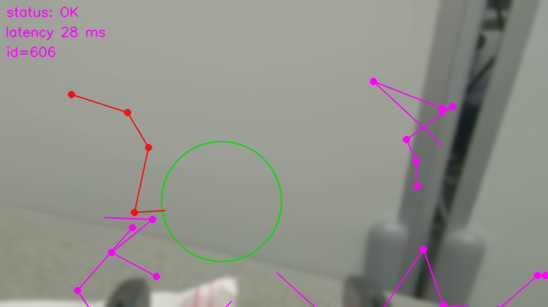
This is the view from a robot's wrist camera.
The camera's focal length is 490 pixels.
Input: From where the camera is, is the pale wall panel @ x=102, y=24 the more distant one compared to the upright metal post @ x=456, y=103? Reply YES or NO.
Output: YES
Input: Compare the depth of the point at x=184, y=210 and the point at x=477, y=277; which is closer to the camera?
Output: the point at x=477, y=277
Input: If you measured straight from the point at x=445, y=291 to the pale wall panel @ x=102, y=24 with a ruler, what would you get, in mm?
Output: 434 millimetres
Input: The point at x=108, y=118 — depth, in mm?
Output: 562 millimetres
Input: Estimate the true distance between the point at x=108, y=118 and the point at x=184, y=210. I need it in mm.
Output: 135 millimetres
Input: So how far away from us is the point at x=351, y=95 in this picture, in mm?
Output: 463 millimetres
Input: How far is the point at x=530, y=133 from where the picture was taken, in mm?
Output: 412 millimetres
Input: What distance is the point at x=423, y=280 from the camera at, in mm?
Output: 508 millimetres
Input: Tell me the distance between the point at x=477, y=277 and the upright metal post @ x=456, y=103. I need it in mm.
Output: 174 millimetres
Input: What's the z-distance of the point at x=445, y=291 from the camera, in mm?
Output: 475 millimetres
